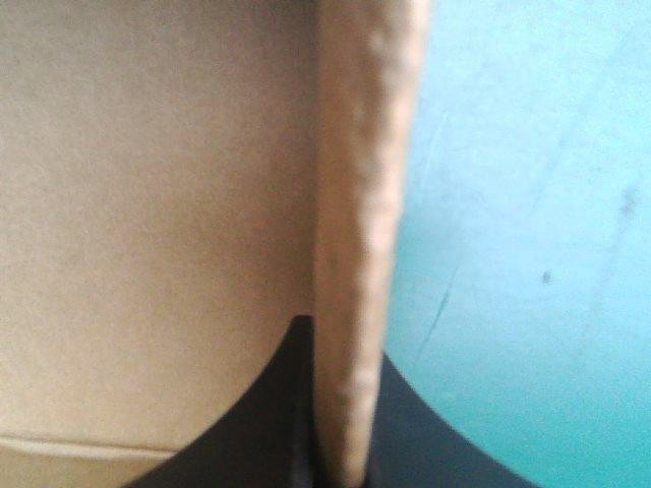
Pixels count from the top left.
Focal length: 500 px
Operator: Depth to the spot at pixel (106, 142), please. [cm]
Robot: 17.0 centimeters
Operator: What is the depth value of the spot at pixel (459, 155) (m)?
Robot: 0.176 meters
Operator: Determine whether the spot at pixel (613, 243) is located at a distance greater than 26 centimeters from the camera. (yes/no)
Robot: no
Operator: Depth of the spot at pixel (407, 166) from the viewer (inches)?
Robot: 6.9 inches
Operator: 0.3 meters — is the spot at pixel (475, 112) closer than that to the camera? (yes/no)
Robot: yes
